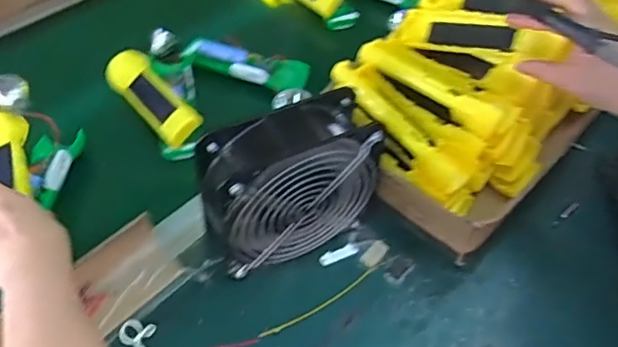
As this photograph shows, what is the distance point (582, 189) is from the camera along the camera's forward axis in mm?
605

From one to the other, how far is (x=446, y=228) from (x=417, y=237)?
0.066 m

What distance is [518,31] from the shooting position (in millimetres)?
552

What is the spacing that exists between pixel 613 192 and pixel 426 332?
0.281 m

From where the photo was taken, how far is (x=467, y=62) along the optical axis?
58.6cm

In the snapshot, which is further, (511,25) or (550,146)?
(550,146)

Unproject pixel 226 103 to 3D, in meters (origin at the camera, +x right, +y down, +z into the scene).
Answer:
(-0.105, -0.090, 0.686)

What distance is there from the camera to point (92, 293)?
1.521 feet

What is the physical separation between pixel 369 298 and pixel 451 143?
0.546 ft

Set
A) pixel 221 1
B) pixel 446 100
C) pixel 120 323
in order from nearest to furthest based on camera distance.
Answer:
pixel 120 323 < pixel 446 100 < pixel 221 1

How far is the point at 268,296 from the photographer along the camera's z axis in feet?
1.606

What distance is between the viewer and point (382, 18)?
0.808 metres

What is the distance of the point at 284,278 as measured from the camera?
50.2 centimetres

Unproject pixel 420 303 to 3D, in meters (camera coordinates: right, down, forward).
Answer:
(0.102, 0.120, 0.499)

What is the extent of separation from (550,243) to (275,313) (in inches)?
11.59

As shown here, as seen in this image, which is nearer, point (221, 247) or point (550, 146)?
point (221, 247)

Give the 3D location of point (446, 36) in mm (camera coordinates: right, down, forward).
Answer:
(154, -155, 614)

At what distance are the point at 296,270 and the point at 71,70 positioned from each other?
0.418 metres

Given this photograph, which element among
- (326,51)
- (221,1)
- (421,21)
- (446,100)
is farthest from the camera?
(221,1)

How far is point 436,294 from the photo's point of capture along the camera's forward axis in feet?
1.663

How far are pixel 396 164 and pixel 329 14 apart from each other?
0.343 meters

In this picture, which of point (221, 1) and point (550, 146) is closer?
point (550, 146)

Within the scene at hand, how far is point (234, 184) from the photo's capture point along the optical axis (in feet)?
1.292
